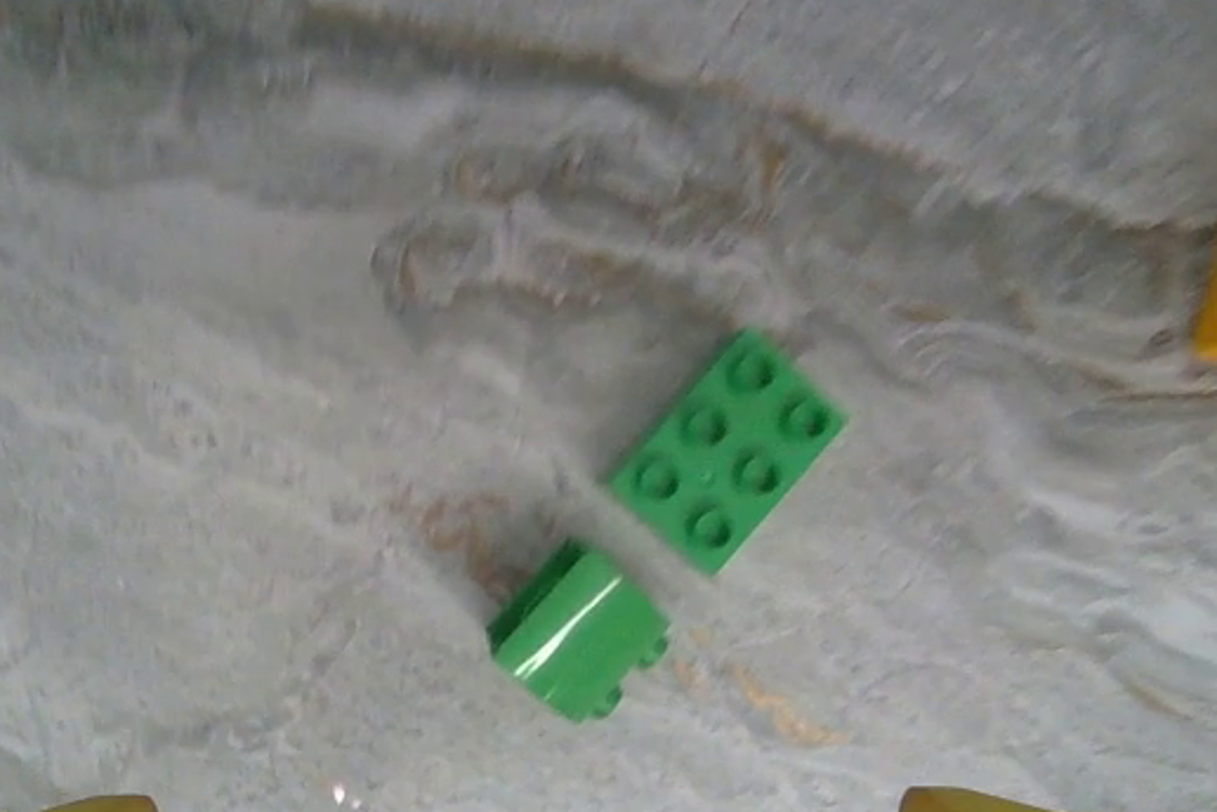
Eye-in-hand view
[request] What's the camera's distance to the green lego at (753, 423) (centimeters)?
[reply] It's roughly 20.7 centimeters from the lens.
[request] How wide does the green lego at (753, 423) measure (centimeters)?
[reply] Around 3.1 centimeters, I'd say.
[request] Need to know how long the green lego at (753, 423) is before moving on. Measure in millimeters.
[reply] 48 millimeters.
